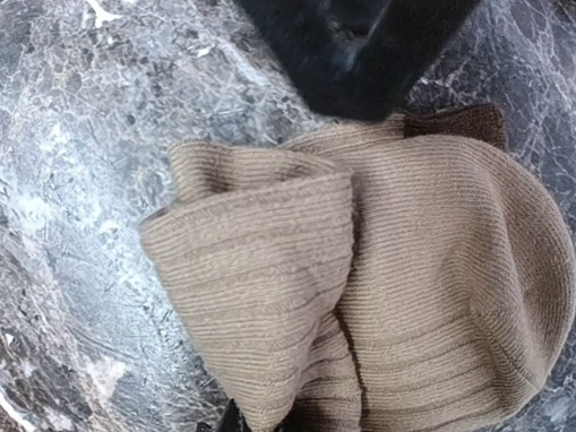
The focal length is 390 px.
### Tell me the distance from the viewpoint to the spot at (156, 72).
(a) 16.5cm
(b) 9.6cm
(c) 5.6cm
(d) 28.5cm
b

### What's the distance from my viewpoint to the spot at (138, 65)?
(a) 9.6cm
(b) 2.4cm
(c) 4.8cm
a

### how much further is the spot at (358, 152) than the spot at (230, 196) from the cam
(a) 3.9cm
(b) 2.3cm
b

### The spot at (119, 291) and the spot at (309, 335): which one is nearer to the camera?
(a) the spot at (119, 291)
(b) the spot at (309, 335)
b

